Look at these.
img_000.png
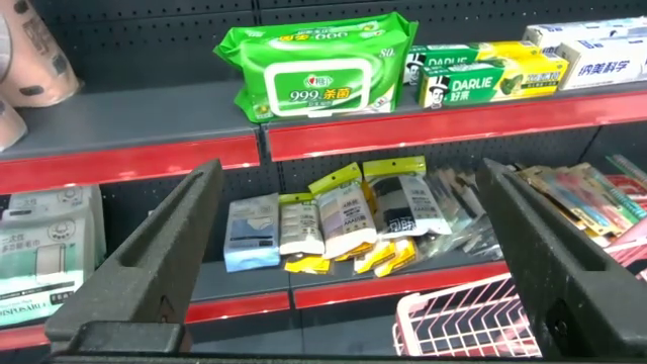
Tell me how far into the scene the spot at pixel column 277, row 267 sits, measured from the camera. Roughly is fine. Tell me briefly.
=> About 74 cm from the camera.
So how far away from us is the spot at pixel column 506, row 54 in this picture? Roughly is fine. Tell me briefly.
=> 45 cm or so.
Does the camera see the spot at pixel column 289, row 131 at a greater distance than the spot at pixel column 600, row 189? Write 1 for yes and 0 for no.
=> 0
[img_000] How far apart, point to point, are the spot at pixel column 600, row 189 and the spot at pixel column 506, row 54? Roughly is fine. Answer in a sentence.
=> I get 74 cm.
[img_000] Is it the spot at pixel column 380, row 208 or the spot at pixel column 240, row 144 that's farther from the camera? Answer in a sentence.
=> That would be the spot at pixel column 380, row 208.
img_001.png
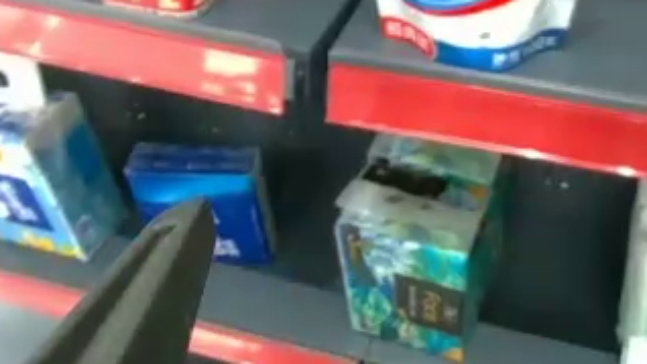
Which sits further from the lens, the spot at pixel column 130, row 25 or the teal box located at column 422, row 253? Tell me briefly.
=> The teal box located at column 422, row 253, I'd say.
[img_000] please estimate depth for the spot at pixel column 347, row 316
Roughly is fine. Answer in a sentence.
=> I'd say 101 cm.
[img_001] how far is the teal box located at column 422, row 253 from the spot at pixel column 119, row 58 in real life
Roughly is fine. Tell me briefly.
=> 29 cm or so.
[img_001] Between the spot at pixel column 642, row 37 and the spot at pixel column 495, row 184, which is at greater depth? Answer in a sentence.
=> I'd go with the spot at pixel column 495, row 184.
